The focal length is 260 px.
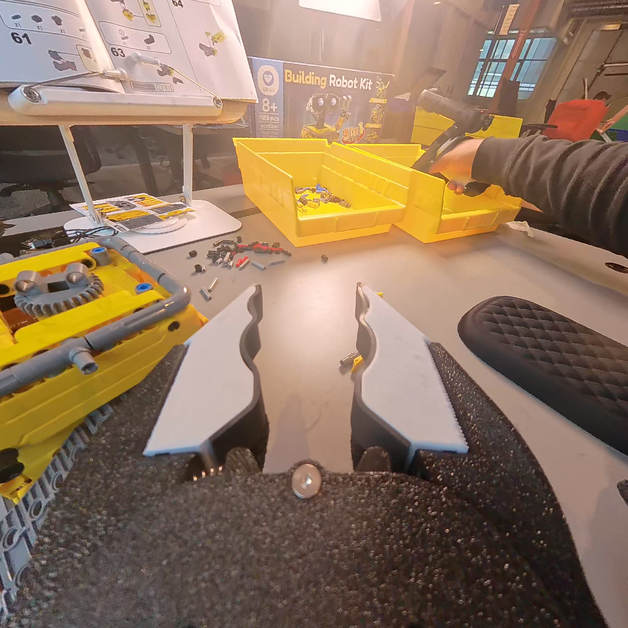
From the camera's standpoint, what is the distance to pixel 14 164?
142.4 centimetres

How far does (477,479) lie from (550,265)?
20.65 inches

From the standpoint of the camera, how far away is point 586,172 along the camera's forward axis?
1.083 ft

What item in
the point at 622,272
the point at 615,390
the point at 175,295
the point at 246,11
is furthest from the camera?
the point at 246,11

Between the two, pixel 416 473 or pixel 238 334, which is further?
pixel 238 334

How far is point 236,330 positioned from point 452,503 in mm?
80

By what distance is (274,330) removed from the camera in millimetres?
269

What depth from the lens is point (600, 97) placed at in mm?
3408

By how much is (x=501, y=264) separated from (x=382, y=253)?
0.192 m

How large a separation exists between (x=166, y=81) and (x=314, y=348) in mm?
366

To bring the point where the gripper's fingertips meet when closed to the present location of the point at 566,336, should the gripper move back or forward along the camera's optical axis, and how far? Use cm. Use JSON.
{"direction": "forward", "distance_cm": 11.1}

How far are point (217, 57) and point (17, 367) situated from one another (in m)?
0.455

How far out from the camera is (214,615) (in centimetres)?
3.7

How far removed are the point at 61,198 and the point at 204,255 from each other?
193.3cm

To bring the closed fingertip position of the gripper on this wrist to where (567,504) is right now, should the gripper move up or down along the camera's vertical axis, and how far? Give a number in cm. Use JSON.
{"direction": "down", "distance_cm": 13.7}

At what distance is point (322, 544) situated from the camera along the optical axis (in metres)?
0.044

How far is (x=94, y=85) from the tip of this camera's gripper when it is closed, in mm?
329

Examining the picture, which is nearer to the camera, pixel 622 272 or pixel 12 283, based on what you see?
pixel 12 283

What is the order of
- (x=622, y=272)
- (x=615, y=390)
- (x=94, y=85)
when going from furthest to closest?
1. (x=622, y=272)
2. (x=94, y=85)
3. (x=615, y=390)

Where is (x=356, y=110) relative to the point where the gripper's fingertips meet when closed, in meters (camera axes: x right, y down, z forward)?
(0.098, -0.453, 0.453)

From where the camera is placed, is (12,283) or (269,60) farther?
(269,60)

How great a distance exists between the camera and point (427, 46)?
1.964 feet

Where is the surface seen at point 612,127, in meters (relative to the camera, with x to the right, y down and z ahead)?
(3.108, -1.946, 2.743)

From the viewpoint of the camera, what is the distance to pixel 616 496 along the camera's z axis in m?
0.175

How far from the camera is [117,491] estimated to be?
54 millimetres

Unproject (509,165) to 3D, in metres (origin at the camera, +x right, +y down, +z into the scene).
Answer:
(0.294, -0.222, 0.395)

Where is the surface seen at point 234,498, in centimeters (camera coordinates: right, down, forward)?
(-1.5, 3.4, 4.9)
